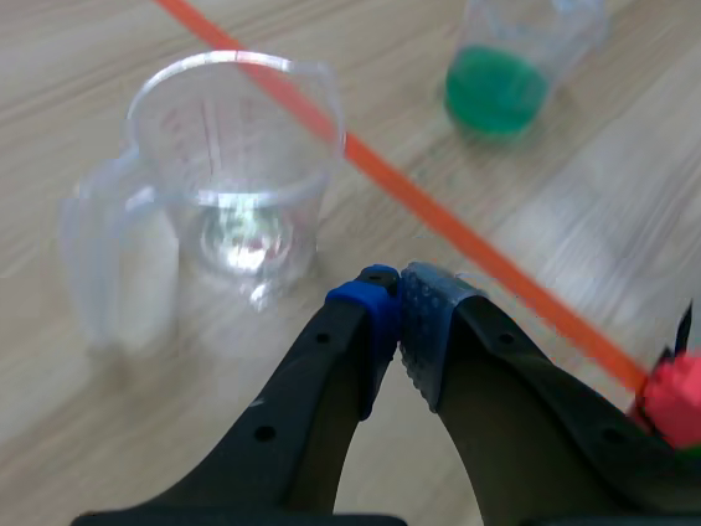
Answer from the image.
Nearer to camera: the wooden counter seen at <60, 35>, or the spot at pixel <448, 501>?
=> The spot at pixel <448, 501>.
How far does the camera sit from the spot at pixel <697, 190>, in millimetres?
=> 369 mm.
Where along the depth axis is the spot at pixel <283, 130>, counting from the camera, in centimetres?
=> 28.5 cm.
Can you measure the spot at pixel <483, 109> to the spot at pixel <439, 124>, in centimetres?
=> 3.3 cm.
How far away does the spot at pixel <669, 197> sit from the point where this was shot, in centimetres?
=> 35.9 cm.
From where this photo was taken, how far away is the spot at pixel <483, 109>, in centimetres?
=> 34.9 cm.
